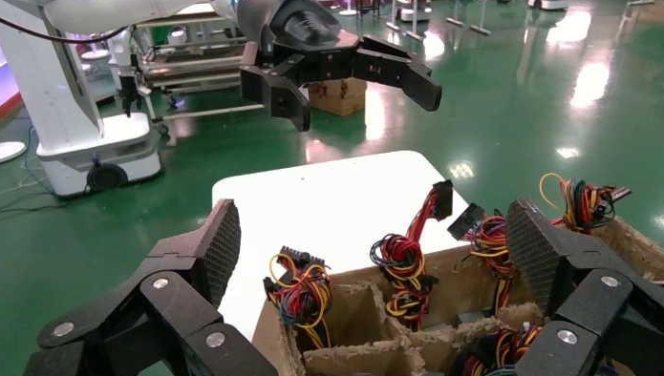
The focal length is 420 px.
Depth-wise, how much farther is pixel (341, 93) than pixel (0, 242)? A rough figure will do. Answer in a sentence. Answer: Along the depth axis, pixel (341, 93) lies beyond pixel (0, 242) by 1.1 m.
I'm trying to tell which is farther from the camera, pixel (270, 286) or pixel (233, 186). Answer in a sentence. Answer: Of pixel (270, 286) and pixel (233, 186), the one sitting further away is pixel (233, 186).
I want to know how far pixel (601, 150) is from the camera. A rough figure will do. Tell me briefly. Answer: The depth of pixel (601, 150) is 2.2 m.
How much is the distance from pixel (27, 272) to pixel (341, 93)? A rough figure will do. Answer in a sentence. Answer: Measured point to point, pixel (27, 272) and pixel (341, 93) are 2.0 m apart.
